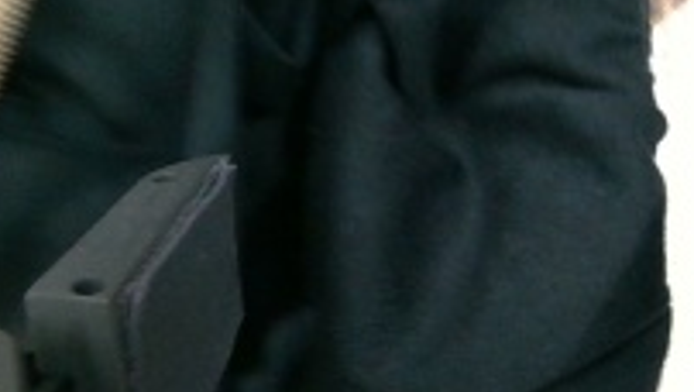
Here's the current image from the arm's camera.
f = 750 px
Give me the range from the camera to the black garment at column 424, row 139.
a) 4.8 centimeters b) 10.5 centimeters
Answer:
b
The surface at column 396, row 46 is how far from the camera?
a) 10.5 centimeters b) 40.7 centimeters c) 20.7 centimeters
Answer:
a
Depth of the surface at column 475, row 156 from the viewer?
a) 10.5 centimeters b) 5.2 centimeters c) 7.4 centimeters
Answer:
a
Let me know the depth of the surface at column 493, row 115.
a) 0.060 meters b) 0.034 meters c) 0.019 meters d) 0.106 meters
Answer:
d
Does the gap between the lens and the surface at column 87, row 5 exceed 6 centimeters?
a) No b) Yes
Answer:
b
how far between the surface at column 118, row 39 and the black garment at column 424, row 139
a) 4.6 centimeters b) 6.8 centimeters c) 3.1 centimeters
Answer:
a
